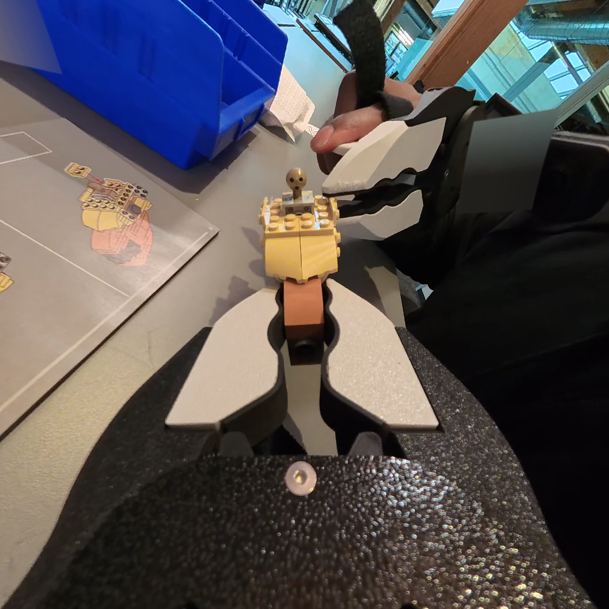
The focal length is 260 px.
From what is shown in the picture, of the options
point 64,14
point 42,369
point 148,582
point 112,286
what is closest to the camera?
point 148,582

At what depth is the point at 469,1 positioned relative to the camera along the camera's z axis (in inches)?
42.13

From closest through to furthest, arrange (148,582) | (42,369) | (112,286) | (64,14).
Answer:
(148,582), (42,369), (112,286), (64,14)

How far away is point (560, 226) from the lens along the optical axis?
24.6 cm

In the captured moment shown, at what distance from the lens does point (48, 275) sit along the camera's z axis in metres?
0.127

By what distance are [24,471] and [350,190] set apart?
179mm

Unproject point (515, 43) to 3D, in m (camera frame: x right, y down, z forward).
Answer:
(3.223, -3.988, 3.901)

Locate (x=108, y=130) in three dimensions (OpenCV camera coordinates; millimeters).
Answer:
(-156, -138, 203)

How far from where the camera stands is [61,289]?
5.00 inches

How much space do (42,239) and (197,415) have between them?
5.69 inches

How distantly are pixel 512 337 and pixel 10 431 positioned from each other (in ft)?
1.051

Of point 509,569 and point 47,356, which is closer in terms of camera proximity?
point 509,569

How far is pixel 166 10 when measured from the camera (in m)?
0.149

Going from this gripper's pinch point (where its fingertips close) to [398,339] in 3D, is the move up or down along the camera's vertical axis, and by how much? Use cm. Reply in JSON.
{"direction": "down", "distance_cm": 2.3}

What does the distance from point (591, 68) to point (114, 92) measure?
570.7 cm

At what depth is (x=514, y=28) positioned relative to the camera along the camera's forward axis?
12.921 ft

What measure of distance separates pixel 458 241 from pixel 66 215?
40.5 centimetres

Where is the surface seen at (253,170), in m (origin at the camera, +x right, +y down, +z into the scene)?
(-0.059, -0.156, 0.298)

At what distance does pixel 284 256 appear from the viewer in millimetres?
114

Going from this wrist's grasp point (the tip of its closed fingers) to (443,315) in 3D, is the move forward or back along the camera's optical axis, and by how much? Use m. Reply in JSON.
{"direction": "forward", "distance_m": 0.149}

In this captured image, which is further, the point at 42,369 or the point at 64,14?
the point at 64,14

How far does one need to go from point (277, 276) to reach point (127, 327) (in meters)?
0.091

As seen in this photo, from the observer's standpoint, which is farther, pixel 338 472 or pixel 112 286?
pixel 112 286

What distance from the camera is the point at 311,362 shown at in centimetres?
11.6

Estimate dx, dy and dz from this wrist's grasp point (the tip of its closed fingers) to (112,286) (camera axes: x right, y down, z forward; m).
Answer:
(-0.106, 0.001, -0.001)

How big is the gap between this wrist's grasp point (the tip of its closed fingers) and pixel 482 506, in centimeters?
11.2

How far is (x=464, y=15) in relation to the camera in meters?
1.062
